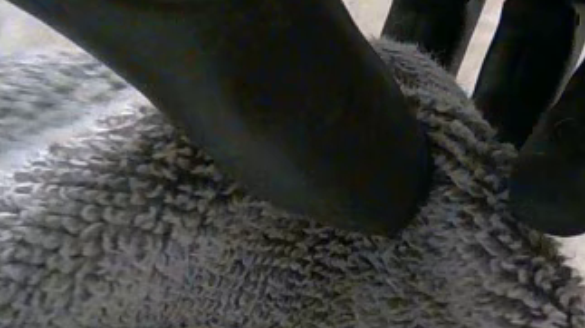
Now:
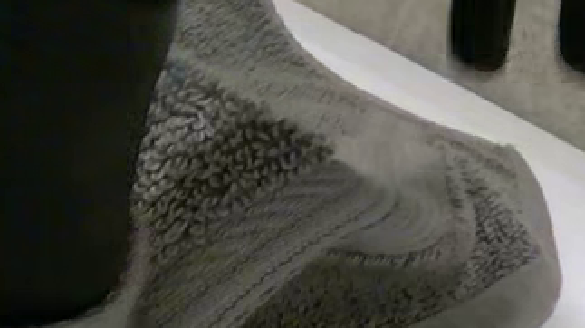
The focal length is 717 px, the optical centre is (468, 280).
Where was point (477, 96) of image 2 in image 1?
out of view
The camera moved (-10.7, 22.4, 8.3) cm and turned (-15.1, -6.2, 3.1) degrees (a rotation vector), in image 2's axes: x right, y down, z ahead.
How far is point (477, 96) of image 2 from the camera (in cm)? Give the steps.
In image 1: out of view, so can't triangulate
Estimated depth ≈ 64.5 cm
